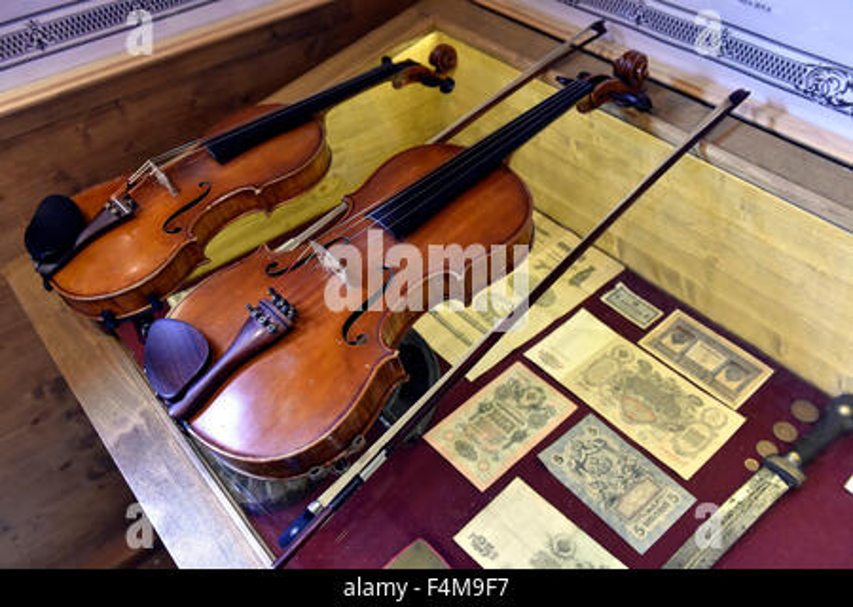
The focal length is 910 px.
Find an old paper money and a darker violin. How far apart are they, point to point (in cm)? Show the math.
Old paper money: pixel (637, 393), depth ≈ 102.2 cm
Darker violin: pixel (355, 342), depth ≈ 86.9 cm
Gap across the image ≈ 31.3 cm
Depth gap = 102.2 - 86.9 = 15.3 cm
Total distance = √(gap across the image² + depth gap²) = √(31.3² + 15.3²) = 34.8 cm
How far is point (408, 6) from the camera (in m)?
1.319
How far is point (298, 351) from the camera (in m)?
0.864
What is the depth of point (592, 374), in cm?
103.8
